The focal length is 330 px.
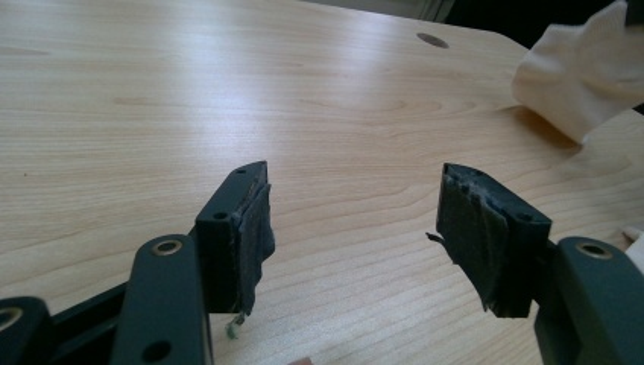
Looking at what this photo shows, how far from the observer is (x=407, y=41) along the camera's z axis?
432 millimetres

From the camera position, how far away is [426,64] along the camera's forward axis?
381mm

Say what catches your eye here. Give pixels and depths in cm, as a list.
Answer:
- pale cream fabric sock [580,75]: 27.5 cm

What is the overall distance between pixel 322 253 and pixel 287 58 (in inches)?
7.93

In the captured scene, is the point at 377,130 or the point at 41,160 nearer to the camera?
the point at 41,160

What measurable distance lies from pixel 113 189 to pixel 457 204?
136 millimetres

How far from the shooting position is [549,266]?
0.227 ft

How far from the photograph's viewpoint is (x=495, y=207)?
0.08m

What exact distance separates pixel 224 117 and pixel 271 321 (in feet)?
0.42

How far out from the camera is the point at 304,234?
0.15m

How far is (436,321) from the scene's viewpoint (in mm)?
135

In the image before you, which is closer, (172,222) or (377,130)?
(172,222)

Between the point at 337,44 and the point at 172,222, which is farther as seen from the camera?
the point at 337,44

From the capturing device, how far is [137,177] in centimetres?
14.9

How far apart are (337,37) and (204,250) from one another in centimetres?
34.5

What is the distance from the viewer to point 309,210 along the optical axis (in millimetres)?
162

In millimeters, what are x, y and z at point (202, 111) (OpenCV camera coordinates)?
(-71, -42, 198)

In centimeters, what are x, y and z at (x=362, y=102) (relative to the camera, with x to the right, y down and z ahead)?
(3.4, -6.3, 26.4)
